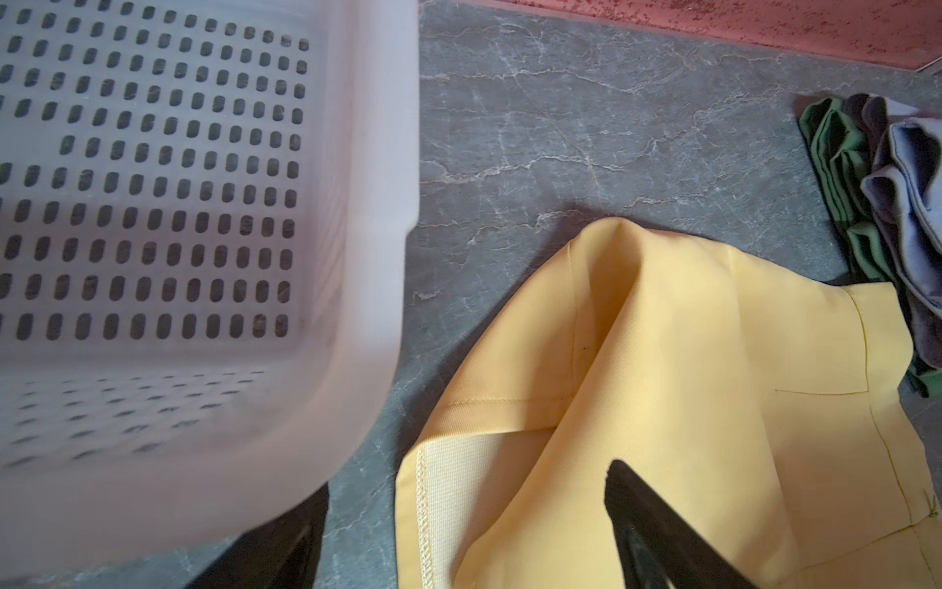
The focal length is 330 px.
### To grab the white perforated basket at pixel (x=211, y=129), do I steer left or right?
left

### How far does the hand need to go straight ahead to be even with the white perforated basket at pixel (x=211, y=129)?
roughly 127 millimeters

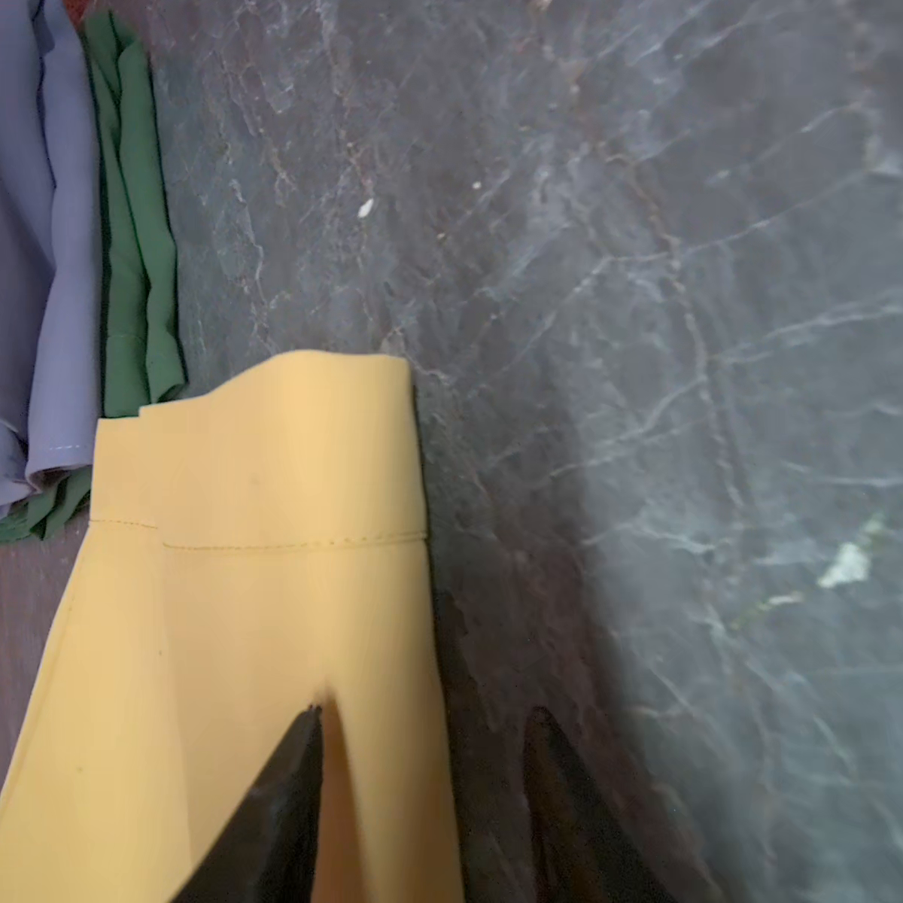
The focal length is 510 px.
### To grab the yellow skirt at pixel (x=289, y=506), do I steer left or right?
left

### How far does the hand need to go straight ahead to be even with the yellow skirt at pixel (x=289, y=506)?
roughly 32 millimeters

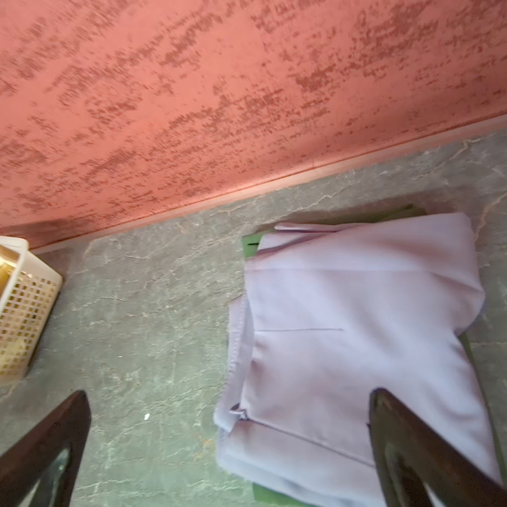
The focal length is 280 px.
### To grab the lavender cloth at pixel (x=352, y=314), do I steer left or right?
right

### How far does the hand need to go straight ahead to be even with the lavender cloth at pixel (x=352, y=314)?
roughly 129 millimeters

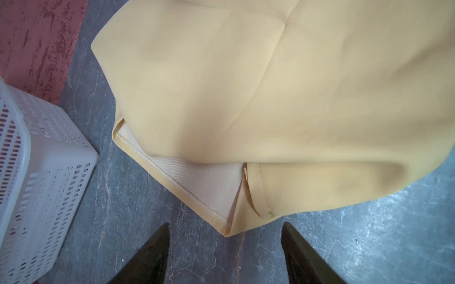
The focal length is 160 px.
### To grab the white perforated basket at pixel (x=48, y=155), do I steer left or right?
left

### How far does the hand need to go straight ahead to be even with the white perforated basket at pixel (x=48, y=155)?
roughly 129 millimeters

